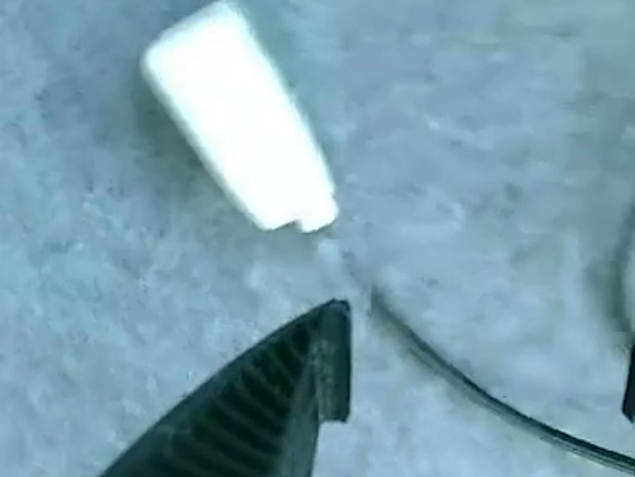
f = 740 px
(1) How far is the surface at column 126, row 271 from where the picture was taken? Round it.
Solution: 8 in
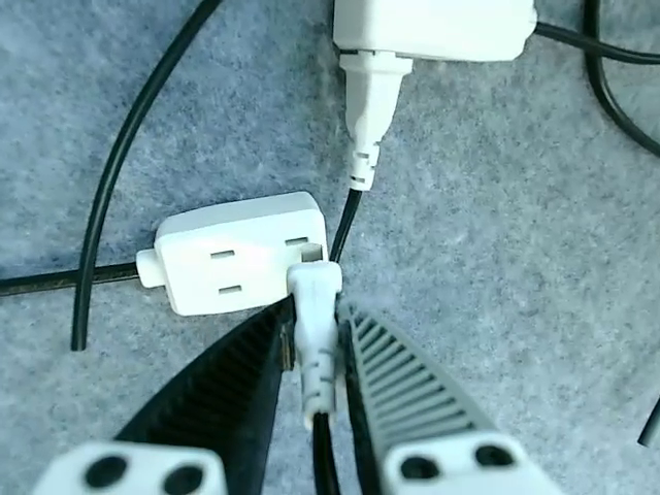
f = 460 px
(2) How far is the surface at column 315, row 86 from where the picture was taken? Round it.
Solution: 6 in
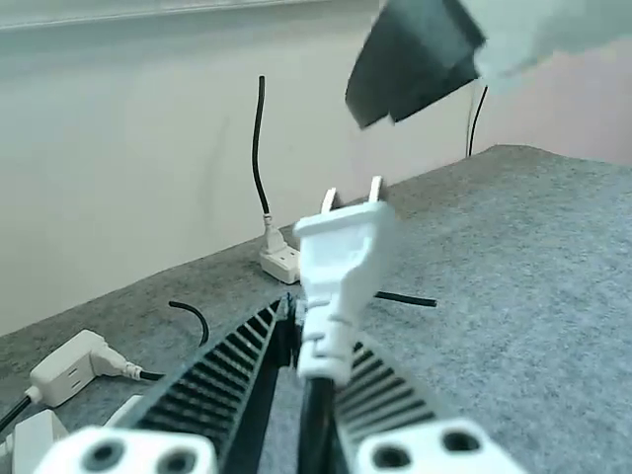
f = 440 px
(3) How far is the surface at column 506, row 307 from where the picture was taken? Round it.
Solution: 14 in
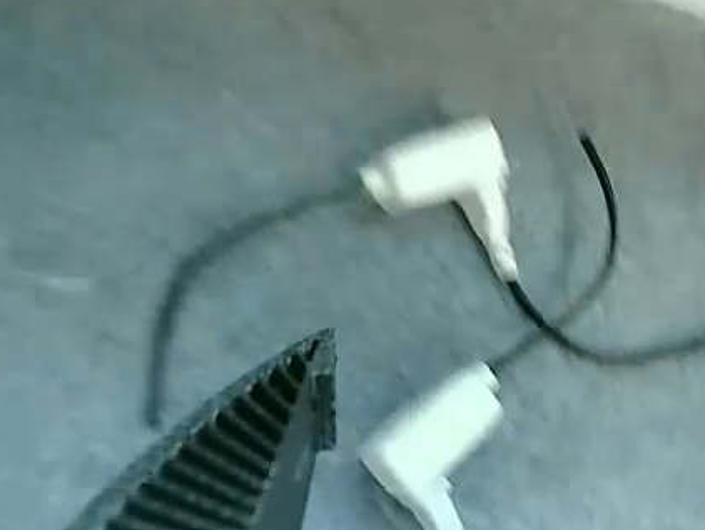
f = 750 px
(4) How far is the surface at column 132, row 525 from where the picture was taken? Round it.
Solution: 3 in
